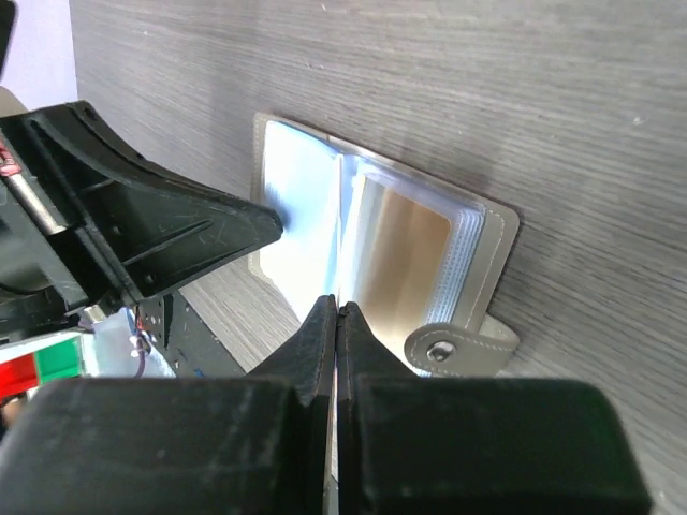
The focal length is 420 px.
camera-to-point 154,373 distance: 502 millimeters.
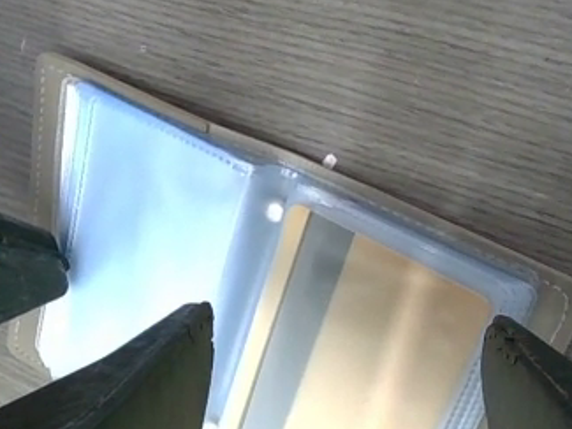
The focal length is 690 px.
camera-to-point 286,43 distance: 171 millimeters.
